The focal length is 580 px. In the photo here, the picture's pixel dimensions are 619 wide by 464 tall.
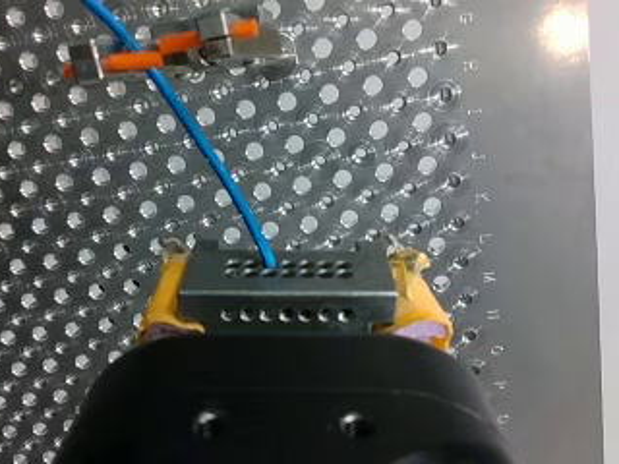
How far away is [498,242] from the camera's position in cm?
30.5

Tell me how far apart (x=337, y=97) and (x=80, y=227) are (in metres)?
0.149

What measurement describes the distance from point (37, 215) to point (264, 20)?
15.4 cm

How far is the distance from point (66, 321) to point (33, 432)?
0.260 ft

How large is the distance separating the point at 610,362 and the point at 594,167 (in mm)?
112

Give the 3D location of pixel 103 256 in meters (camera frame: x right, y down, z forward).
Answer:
(-0.110, 0.013, 0.309)

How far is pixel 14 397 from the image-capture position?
13.29 inches

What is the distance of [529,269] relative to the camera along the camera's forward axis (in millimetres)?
310

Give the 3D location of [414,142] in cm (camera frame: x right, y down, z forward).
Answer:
(5.1, -4.4, 28.8)

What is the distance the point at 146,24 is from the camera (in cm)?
27.6

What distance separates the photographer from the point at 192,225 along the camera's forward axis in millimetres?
301

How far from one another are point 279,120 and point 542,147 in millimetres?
130

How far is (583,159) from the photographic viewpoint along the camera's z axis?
293mm

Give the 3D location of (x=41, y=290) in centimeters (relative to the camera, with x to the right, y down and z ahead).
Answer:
(-14.8, 3.3, 31.7)

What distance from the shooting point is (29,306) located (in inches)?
12.59

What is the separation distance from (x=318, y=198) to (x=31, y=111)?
5.84 inches

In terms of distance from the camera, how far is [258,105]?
284 mm

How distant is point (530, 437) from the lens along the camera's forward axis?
33.8cm
